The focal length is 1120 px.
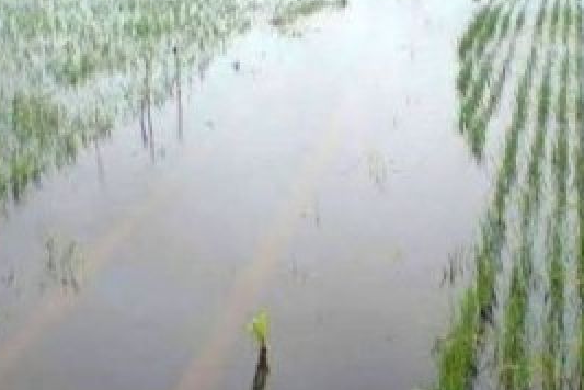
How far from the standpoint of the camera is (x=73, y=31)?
15.9 metres

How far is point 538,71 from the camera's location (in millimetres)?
11255

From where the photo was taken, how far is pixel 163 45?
47.2ft

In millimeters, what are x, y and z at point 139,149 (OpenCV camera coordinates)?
(-1234, -375, 9275)

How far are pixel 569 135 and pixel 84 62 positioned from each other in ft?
21.4

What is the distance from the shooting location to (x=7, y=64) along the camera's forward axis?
13.4 m

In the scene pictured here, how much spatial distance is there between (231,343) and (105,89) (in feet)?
22.1

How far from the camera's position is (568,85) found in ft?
34.2

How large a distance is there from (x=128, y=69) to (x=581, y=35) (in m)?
5.42

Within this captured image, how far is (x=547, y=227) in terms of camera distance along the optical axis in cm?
649

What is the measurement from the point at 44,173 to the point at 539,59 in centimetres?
574

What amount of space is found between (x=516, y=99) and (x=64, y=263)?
4.96 metres

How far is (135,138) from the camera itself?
9661 mm

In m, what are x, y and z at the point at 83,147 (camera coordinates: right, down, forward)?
(-1.71, -0.40, 9.42)

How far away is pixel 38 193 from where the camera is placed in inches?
320

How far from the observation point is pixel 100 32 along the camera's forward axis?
51.5 ft

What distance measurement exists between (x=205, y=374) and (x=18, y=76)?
817 cm

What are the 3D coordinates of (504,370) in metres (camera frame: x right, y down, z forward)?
(0.88, 0.72, 4.62)
